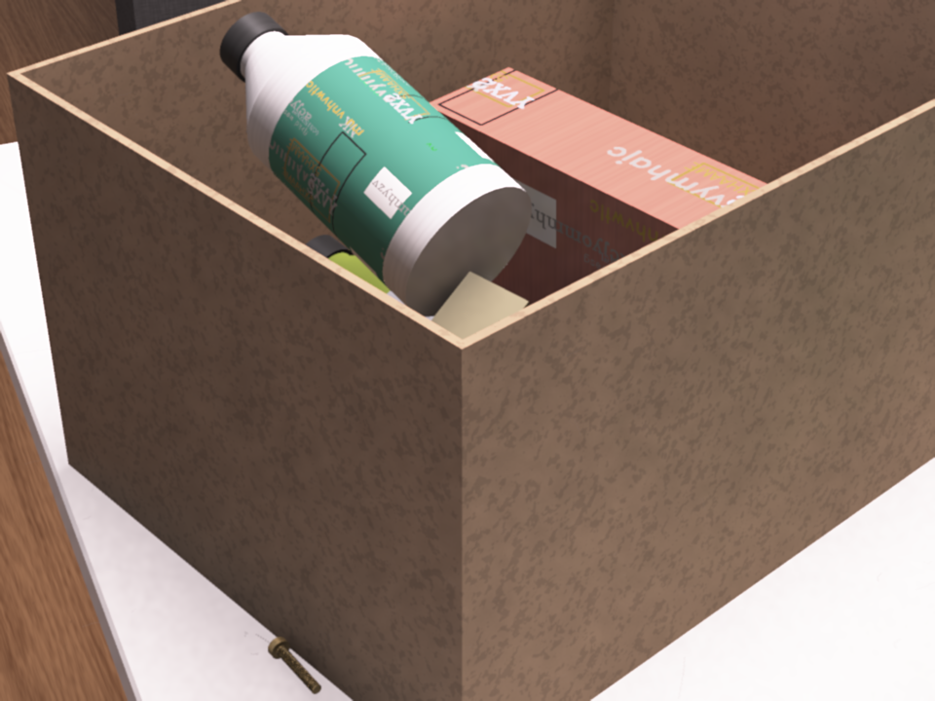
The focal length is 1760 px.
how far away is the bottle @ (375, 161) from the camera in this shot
around 28.4 inches
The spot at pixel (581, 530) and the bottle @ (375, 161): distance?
around 6.8 inches
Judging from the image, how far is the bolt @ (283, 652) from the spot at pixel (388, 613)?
around 3.5 inches
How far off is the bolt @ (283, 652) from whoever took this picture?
around 30.9 inches
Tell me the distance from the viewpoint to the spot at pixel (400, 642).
around 28.2 inches
